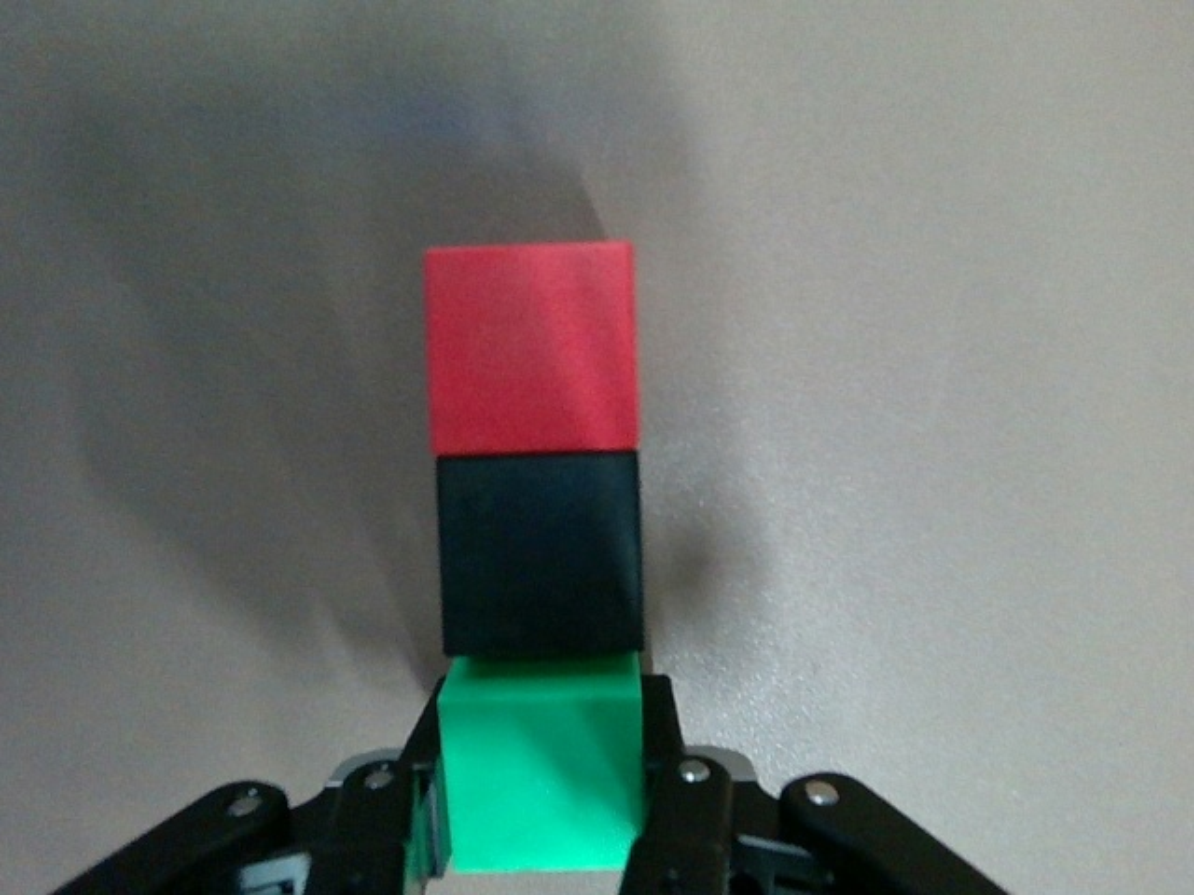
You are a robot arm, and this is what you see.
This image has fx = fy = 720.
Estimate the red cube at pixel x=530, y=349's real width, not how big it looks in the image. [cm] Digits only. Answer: 3.3
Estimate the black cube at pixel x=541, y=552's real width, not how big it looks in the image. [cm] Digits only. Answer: 3.4
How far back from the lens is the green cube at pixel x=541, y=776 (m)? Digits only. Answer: 0.118
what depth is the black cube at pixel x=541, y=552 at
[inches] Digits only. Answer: 4.8
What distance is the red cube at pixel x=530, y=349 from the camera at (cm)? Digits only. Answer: 11.7
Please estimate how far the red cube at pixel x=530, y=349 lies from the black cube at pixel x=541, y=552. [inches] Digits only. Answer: 1.3
